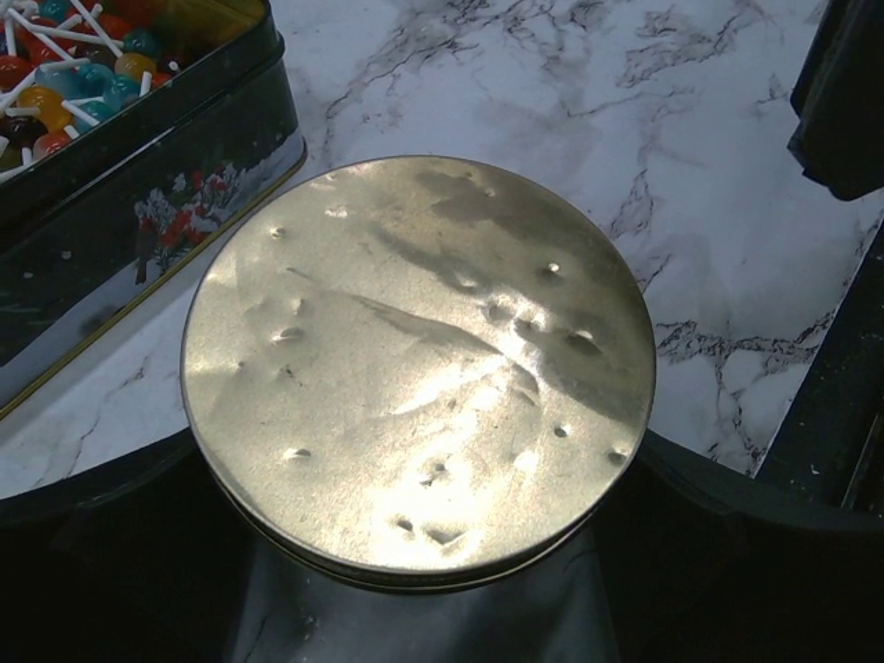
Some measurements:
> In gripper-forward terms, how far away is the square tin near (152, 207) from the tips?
approx. 47 millimetres
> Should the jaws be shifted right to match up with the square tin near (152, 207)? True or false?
false
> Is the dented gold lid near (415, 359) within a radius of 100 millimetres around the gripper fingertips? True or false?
true
